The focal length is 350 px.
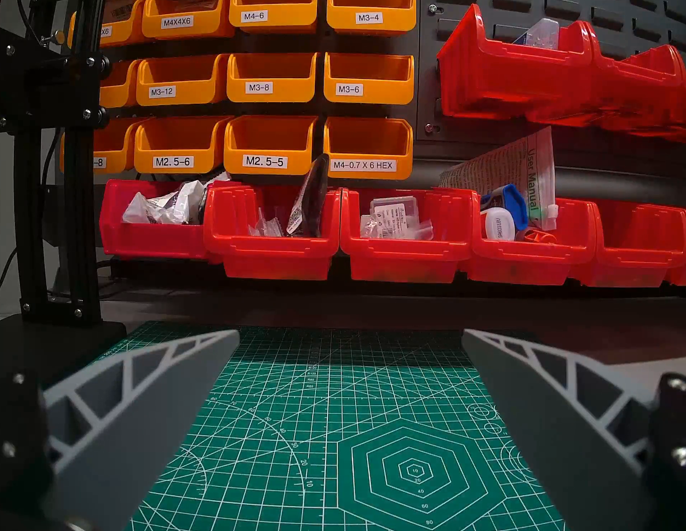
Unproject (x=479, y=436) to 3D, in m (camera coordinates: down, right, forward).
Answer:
(0.112, 0.088, 0.217)

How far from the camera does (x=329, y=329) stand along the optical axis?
0.392 m

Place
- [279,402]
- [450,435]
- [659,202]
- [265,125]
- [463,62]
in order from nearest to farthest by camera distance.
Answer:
1. [450,435]
2. [279,402]
3. [463,62]
4. [265,125]
5. [659,202]

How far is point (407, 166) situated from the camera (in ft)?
1.139

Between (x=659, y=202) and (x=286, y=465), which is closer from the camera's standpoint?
(x=286, y=465)

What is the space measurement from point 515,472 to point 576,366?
0.492ft

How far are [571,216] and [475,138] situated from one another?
18.7 cm

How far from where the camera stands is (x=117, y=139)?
365 millimetres

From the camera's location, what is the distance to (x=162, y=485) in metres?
0.168

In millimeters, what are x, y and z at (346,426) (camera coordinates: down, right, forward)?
(107, 2, 229)

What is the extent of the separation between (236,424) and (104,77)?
0.330 meters

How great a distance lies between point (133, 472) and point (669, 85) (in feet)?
1.430

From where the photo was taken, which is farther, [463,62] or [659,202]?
[659,202]

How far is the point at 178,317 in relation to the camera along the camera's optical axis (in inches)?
16.19

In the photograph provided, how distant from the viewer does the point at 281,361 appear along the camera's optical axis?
0.314 m

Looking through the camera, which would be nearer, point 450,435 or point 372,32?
point 450,435

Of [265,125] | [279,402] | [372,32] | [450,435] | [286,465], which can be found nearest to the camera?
[286,465]

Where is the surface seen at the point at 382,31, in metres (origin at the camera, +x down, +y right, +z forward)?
(-0.239, 0.041, 0.326)

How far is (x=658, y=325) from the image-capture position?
1.317 ft

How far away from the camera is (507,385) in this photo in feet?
0.294

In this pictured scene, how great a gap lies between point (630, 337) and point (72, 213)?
0.613 metres

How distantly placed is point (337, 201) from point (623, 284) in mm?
260

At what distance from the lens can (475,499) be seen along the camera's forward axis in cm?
16.8
